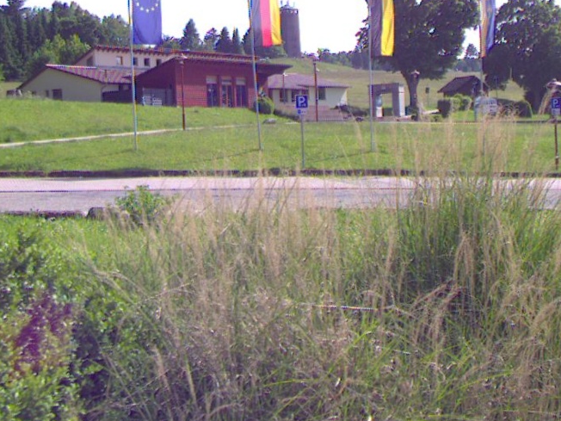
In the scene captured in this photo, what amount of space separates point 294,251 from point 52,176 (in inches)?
924

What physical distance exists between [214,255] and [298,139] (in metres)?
32.2

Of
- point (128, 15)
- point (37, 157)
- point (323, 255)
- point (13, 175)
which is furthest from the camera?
point (128, 15)

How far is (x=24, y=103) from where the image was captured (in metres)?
43.7

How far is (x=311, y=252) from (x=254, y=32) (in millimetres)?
31545

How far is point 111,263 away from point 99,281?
26 cm

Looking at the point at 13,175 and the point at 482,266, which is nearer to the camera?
the point at 482,266

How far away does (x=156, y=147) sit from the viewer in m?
32.2

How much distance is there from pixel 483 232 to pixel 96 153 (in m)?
28.6

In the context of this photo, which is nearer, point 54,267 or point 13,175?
point 54,267

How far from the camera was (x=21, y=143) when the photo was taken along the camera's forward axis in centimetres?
3088

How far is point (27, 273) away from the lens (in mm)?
7737

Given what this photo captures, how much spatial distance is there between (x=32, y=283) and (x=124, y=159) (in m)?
22.4

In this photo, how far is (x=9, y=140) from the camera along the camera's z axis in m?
31.2

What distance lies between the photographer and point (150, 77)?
75928 millimetres

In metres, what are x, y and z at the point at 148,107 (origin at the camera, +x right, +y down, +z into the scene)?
(-8.63, -6.42, 53.84)

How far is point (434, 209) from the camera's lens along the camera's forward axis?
3263mm

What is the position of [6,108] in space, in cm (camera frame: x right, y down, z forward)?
(-1384, -491, 4151)

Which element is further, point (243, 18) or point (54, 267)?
point (243, 18)

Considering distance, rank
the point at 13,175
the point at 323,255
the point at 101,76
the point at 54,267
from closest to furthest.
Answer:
the point at 323,255
the point at 54,267
the point at 13,175
the point at 101,76

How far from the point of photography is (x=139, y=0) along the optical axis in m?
31.8

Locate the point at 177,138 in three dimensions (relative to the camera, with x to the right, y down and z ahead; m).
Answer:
(-4.20, -2.81, 33.86)

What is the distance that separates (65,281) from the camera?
307 inches
